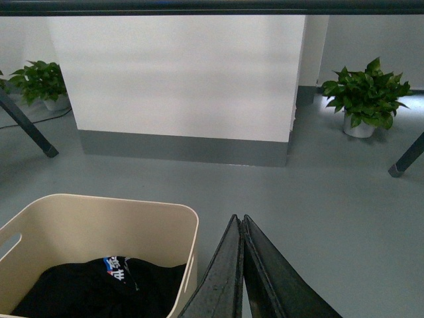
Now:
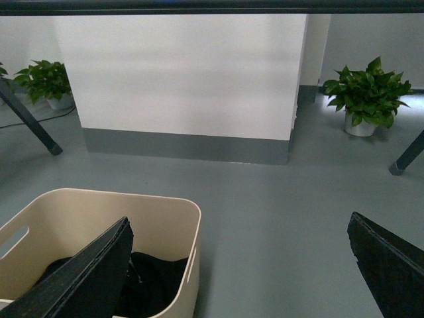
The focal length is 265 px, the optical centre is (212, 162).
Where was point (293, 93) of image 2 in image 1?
[292, 94]
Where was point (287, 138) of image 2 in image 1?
[286, 140]
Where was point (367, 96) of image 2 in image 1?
[366, 97]
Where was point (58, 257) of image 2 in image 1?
[53, 264]
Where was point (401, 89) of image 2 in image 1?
[400, 90]
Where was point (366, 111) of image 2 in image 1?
[365, 112]
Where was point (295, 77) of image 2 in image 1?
[294, 78]
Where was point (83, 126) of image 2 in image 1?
[79, 127]
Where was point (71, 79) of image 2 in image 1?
[67, 80]
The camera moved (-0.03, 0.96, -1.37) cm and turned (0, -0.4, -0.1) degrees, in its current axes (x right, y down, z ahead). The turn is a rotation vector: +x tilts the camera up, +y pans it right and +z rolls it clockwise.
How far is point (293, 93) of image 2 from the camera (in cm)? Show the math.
Match in image 1: (292, 94)
Lens distortion: small
Corrected for the turn = (292, 94) rotated by (0, 0.4, 0.1) degrees = (294, 94)
Parallax in x = 294 - 293 = 1 px, too small to triangulate
Estimated depth ≈ 95.3 cm
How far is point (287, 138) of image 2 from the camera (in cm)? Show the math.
Match in image 1: (286, 140)
Lens distortion: small
Corrected for the turn = (286, 140) rotated by (0, 0.4, 0.1) degrees = (288, 140)
Parallax in y = 140 - 138 = 2 px, too small to triangulate
Estimated depth ≈ 104.8 cm
